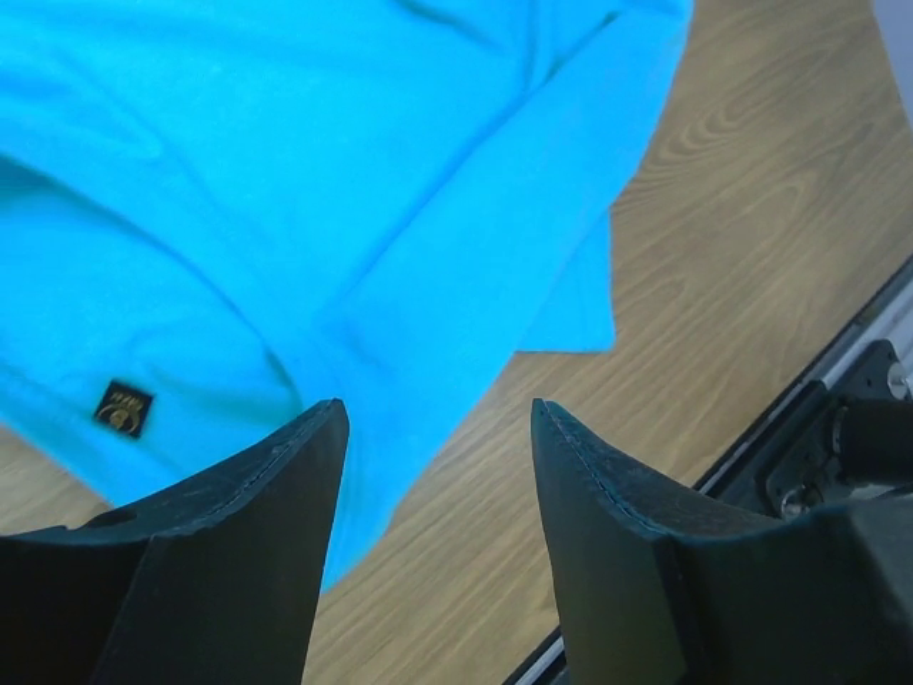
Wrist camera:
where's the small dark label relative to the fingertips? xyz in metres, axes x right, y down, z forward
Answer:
(-0.117, 0.004, 0.053)
